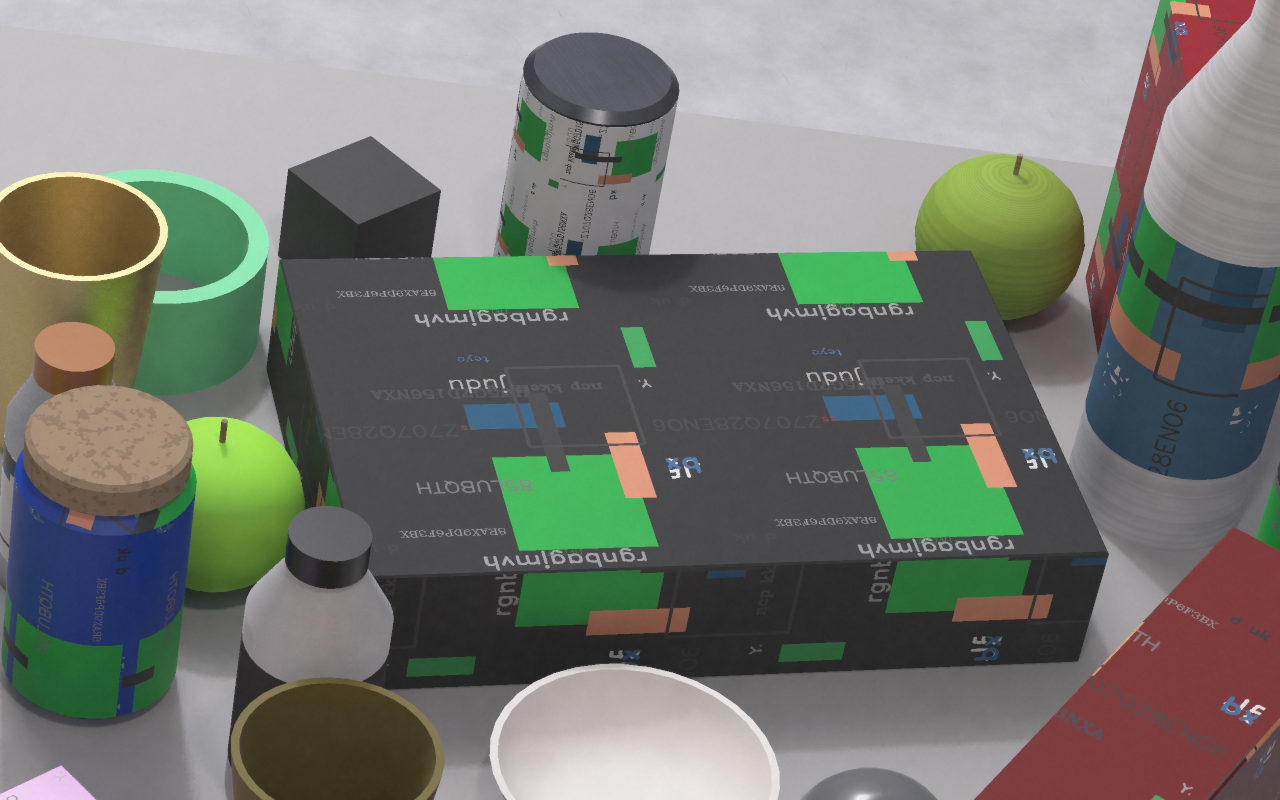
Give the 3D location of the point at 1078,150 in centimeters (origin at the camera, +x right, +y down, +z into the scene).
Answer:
(32.4, -18.4, 308.3)

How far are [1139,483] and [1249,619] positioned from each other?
1.452 feet

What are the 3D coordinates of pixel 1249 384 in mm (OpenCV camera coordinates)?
(247, -6, 1691)

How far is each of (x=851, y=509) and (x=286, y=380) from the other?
24.1 cm

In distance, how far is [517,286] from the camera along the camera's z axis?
1.721 meters

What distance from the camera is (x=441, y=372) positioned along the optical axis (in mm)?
1668

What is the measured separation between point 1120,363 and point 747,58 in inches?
56.41

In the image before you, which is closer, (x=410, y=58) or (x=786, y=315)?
(x=786, y=315)

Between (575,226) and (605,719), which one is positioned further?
(575,226)

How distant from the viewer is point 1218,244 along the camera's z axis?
1646mm

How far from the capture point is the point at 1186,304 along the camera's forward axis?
5.470ft

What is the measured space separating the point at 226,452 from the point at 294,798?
6.49 inches

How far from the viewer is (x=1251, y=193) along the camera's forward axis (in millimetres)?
1628

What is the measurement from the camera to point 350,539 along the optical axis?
58.26 inches

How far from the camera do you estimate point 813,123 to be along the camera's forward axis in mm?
3059

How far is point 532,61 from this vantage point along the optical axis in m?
1.739

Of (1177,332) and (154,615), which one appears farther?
(1177,332)
